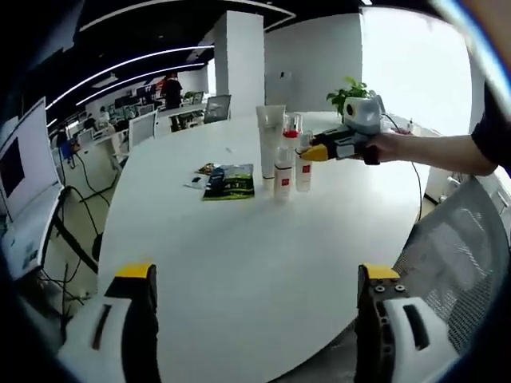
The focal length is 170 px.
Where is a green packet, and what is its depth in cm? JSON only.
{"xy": [231, 181], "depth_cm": 41.6}
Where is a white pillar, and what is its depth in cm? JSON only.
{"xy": [236, 72], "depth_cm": 230.7}
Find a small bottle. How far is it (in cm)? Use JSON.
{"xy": [284, 159], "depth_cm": 29.2}
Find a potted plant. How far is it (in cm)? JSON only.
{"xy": [359, 88], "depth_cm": 82.1}
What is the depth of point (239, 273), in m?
0.222
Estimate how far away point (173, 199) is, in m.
0.369
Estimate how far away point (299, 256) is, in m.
0.241
